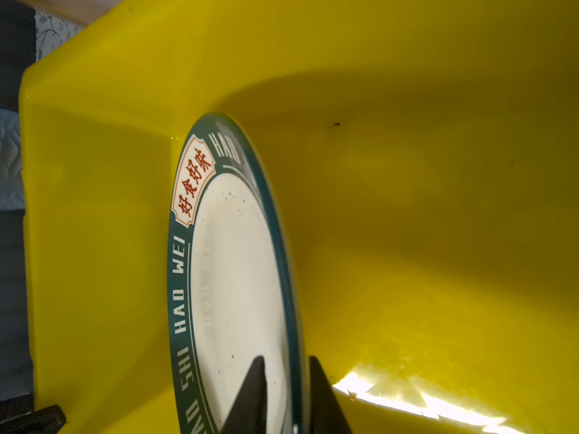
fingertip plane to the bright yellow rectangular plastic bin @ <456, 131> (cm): 5.9
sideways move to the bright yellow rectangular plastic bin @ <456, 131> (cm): right: 7.8
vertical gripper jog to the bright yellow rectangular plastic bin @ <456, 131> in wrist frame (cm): up: 7.0
